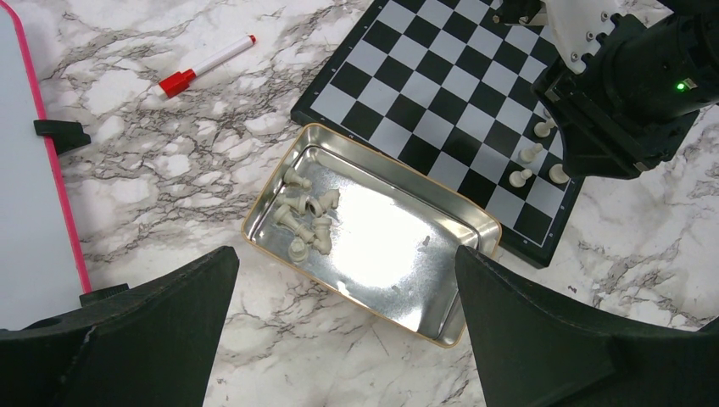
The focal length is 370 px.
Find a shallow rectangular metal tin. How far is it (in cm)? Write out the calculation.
Position in the image: (405, 220)
Endpoints: (343, 295), (411, 168)
Span in pixels = sqrt((411 - 343)^2 + (295 - 168)^2) = 144 px
Actual span: about 12.6 cm
Depth = focal length * actual span / span in pixels = 370 * 12.6 / 144 = 32.4 cm
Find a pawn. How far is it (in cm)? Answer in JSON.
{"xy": [520, 175], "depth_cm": 35.2}
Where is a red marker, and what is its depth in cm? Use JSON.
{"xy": [170, 86], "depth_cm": 34.1}
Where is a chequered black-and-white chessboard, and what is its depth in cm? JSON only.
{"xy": [418, 89], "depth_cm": 37.0}
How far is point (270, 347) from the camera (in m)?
0.307
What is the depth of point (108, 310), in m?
0.082
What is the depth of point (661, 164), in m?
0.406
